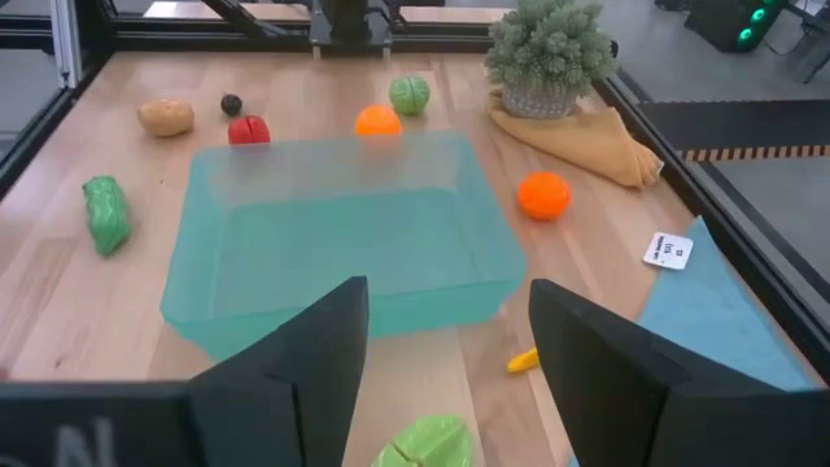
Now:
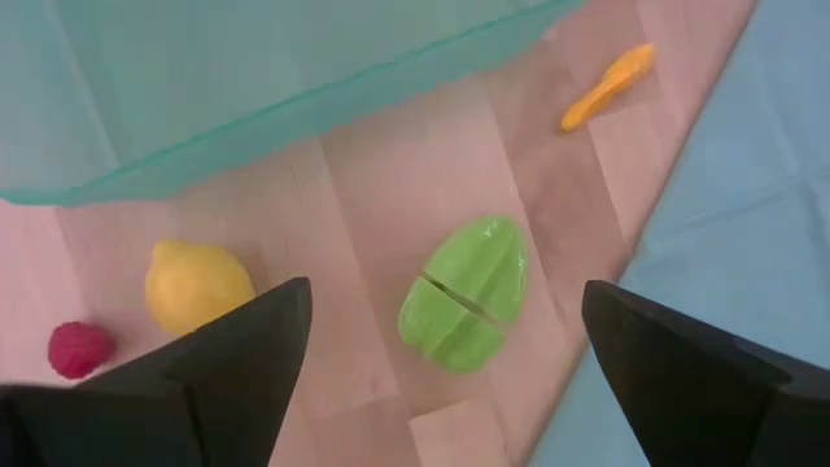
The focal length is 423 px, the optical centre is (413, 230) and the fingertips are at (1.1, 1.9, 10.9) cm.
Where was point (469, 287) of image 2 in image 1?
[419, 453]
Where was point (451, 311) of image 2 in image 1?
out of view
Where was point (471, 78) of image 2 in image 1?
[449, 328]
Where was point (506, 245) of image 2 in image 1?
[453, 432]
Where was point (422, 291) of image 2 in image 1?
[387, 453]
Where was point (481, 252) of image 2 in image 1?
[434, 433]
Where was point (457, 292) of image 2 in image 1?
[410, 456]
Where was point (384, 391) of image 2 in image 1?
out of view
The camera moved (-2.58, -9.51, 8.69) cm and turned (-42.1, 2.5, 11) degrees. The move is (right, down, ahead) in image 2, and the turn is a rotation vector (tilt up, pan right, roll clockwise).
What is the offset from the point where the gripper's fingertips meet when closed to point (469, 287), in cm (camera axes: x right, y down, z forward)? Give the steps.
Match in image 1: (419, 453)
Lens distortion: small
Corrected for the turn = (419, 453) rotated by (42.1, -2.5, -11) degrees = (409, 121)
Disparity in y = 121 - 287 = -166 px
Pixels from centre = 121 - 230 = -109 px
Depth = (focal length * move down - pixels from centre * move ahead) / disparity = (423 * (-9.51) - (-109) * 8.69) / (-166) = (-4022.73 - (-947.21)) / (-166) = -3075.52 / (-166) = 18.5 cm
Right of the camera = (x - centre x) * depth / focal length = (469 - 413) * 18.5 / 423 = 2.4 cm
Down from the camera = (y - centre y) * depth / focal length = (287 - 230) * 18.5 / 423 = 2.5 cm
Offset = (right, down, depth) - fingertips = (2.4, 2.5, 18.5) - (1.1, 1.9, 10.9) = (1.3, 0.6, 7.6) cm
Between the fingers? no
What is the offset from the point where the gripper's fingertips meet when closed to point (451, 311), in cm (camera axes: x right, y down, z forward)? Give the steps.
Match in image 1: out of view, so can't triangulate
Depth ≈ 18.7 cm
Right of the camera = (x - centre x) * depth / focal length = (451 - 413) * 18.7 / 423 = 1.7 cm
Down from the camera = (y - centre y) * depth / focal length = (311 - 230) * 18.7 / 423 = 3.6 cm
Offset = (right, down, depth) - fingertips = (1.7, 3.6, 18.7) - (1.1, 1.9, 10.9) = (0.6, 1.7, 7.8) cm
Between the fingers? no
